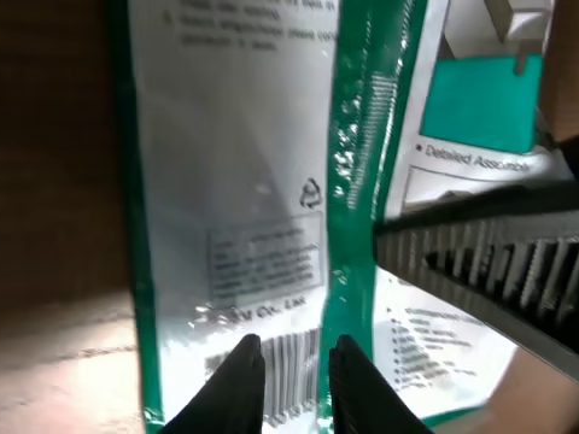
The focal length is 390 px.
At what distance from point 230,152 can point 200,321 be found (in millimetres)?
46

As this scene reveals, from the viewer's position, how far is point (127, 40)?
0.08 metres

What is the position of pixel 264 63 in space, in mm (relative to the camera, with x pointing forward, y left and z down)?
(95, 6, -37)

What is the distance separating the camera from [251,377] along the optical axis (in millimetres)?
83

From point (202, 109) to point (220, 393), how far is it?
0.202 feet

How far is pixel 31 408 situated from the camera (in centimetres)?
9.6

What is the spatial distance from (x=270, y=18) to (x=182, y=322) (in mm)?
80

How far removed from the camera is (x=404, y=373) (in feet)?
0.47

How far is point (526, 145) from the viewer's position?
104 mm

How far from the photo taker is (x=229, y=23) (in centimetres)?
9.0

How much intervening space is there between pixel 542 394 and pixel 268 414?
0.777 ft

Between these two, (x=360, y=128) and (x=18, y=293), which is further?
(x=360, y=128)

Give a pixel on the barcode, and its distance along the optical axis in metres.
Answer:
(290, 361), 0.121 metres

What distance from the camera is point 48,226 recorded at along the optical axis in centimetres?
8.7

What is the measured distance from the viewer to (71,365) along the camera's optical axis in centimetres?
9.8

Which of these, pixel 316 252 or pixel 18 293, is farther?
pixel 316 252

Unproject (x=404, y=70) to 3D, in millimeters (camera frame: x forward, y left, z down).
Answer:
(109, -32, -41)

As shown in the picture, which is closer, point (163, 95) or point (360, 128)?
point (163, 95)
